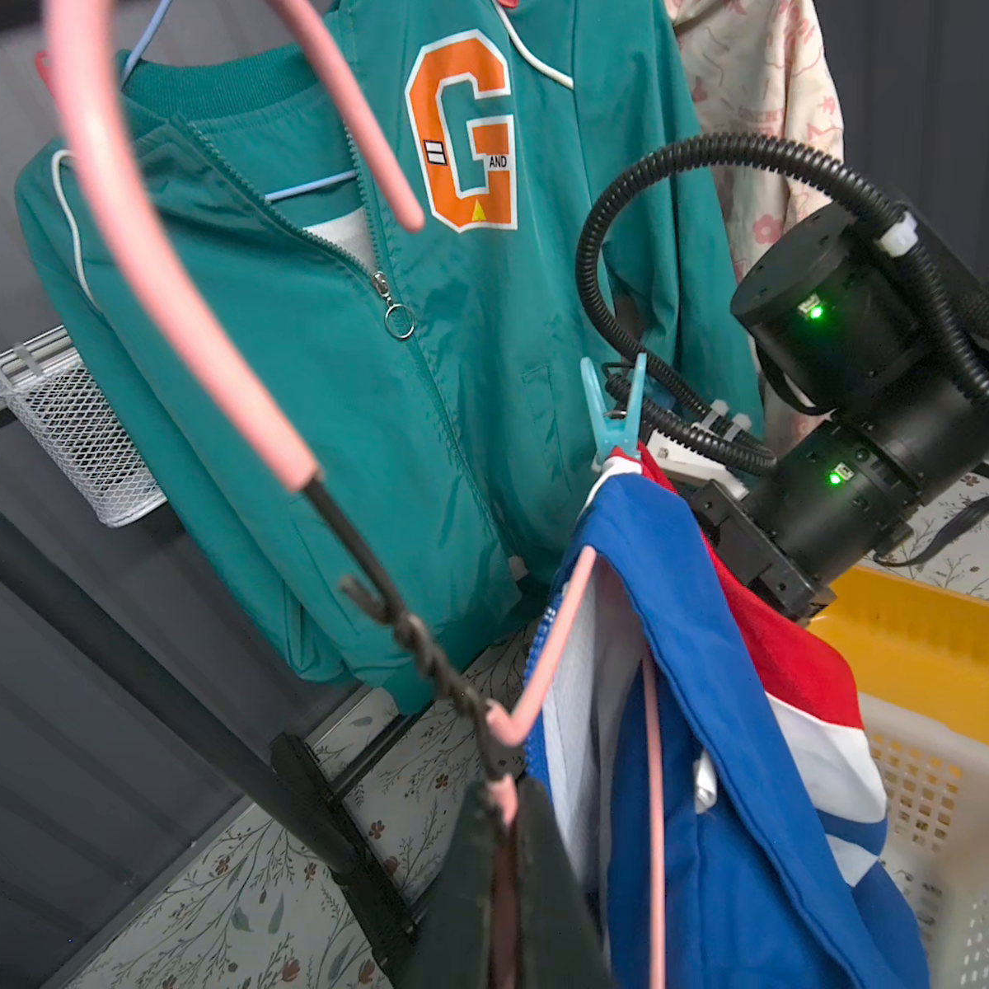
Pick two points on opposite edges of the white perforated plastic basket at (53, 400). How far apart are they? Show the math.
True size ≈ 16.2 cm
Edge pixels: (15, 346), (145, 513)
Apparent size = √((145 − 15)² + (513 − 346)²) = 212 px
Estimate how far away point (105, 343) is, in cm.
34.1
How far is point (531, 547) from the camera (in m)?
0.488
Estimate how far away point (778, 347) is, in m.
0.233
